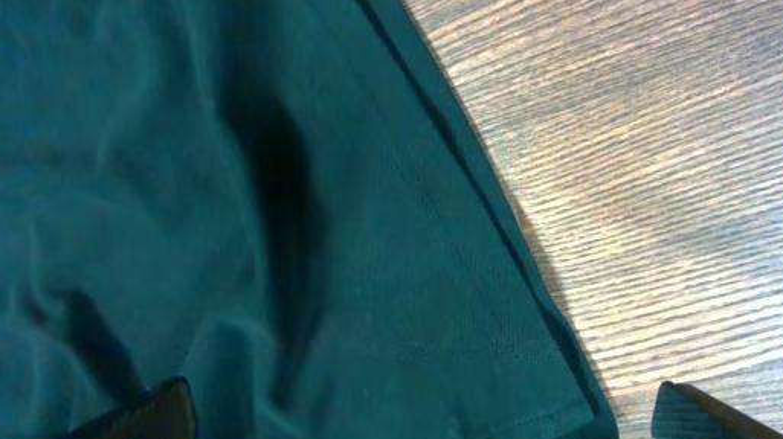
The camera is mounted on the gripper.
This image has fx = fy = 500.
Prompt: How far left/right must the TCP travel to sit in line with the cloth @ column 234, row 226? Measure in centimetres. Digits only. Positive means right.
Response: -8.7

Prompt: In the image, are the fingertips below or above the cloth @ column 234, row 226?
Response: below

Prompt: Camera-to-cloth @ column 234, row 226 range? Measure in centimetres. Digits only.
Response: 21.2

